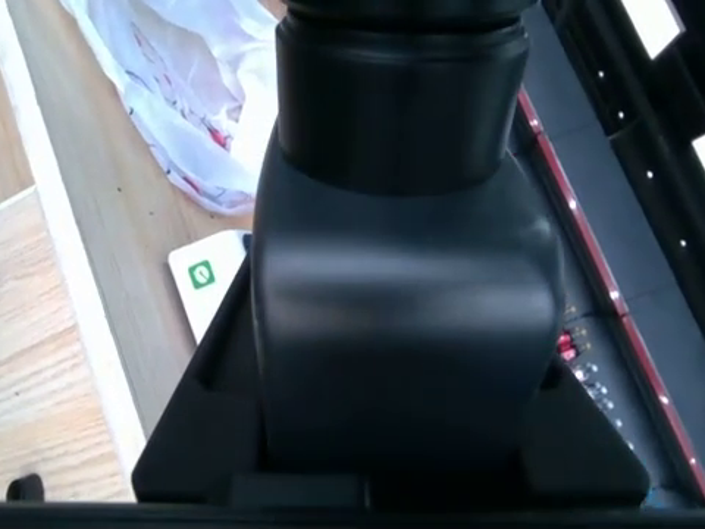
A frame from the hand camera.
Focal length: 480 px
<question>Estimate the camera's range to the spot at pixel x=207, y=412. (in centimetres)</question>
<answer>Roughly 7.6 centimetres from the viewpoint.</answer>
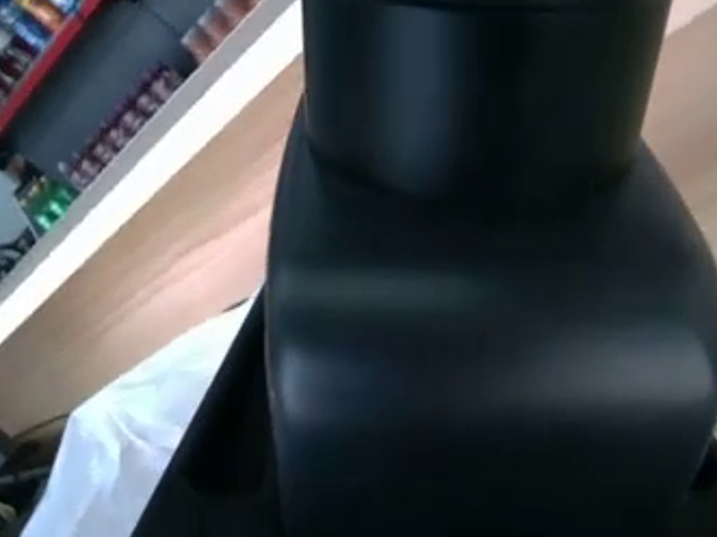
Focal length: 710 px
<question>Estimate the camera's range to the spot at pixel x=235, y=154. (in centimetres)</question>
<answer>Roughly 52.5 centimetres from the viewpoint.</answer>
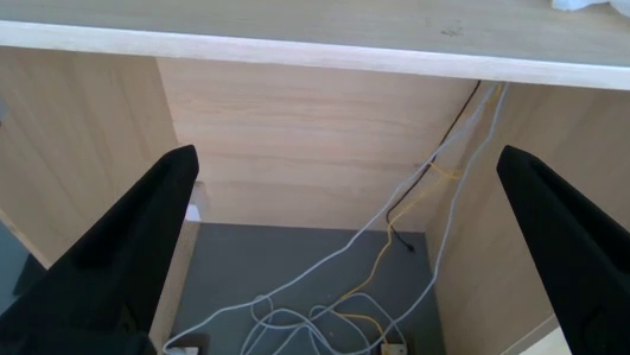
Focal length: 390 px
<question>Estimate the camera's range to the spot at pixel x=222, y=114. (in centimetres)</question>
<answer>Roughly 93.8 centimetres from the viewpoint.</answer>
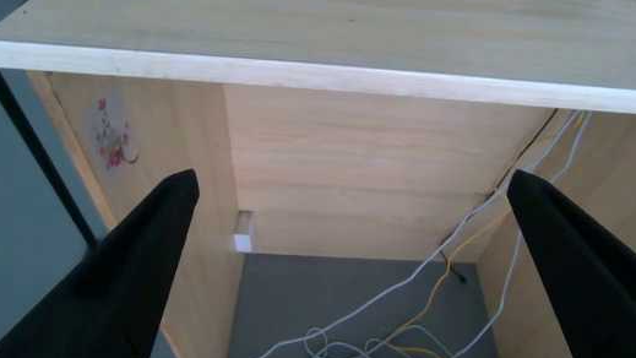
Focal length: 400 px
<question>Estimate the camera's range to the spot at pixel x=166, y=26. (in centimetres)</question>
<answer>Roughly 26.6 centimetres from the viewpoint.</answer>
